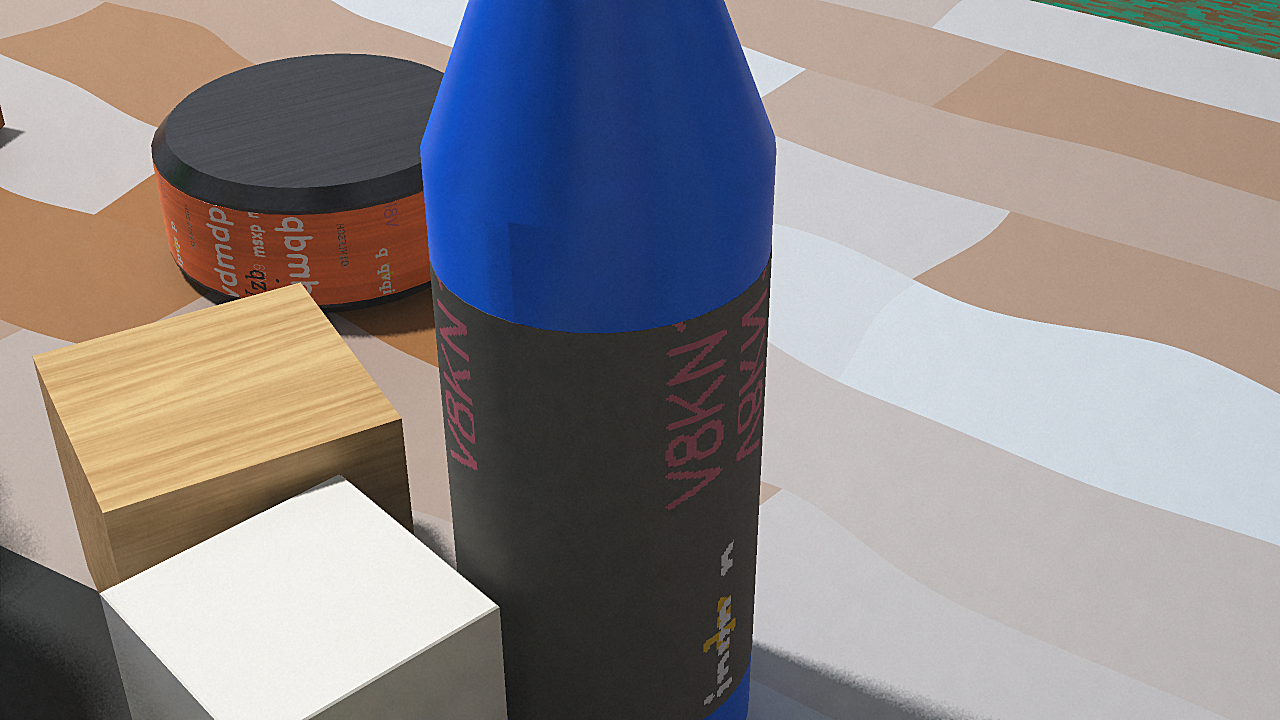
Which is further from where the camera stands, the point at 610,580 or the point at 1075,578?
the point at 1075,578

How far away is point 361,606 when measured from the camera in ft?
0.81

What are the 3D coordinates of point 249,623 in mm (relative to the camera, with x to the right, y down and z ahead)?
(-59, 40, 243)

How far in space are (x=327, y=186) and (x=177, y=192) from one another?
1.55 inches

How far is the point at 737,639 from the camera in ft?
0.87

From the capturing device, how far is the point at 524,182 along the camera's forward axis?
0.680ft

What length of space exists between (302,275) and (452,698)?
0.537ft

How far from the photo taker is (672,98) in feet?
0.67

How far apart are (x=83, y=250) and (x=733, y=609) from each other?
0.785 feet

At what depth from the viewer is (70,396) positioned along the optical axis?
280 mm

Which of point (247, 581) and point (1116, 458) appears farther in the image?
point (1116, 458)

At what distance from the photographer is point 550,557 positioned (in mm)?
240

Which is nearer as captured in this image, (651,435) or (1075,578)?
(651,435)

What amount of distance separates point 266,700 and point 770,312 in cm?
19.6

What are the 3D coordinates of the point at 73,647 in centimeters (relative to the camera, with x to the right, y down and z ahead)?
(-10.6, 5.4, 30.1)

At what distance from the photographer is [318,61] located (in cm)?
43.6

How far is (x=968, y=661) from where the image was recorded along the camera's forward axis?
298 millimetres
